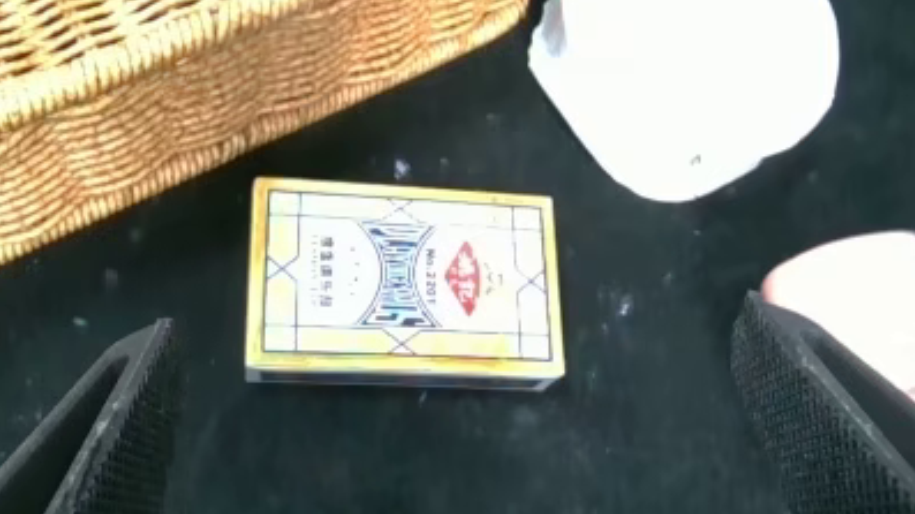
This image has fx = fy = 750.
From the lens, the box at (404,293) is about 22.6 centimeters away.
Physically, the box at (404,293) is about 9.4 centimeters in length.
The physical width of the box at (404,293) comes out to 6.3 centimeters.
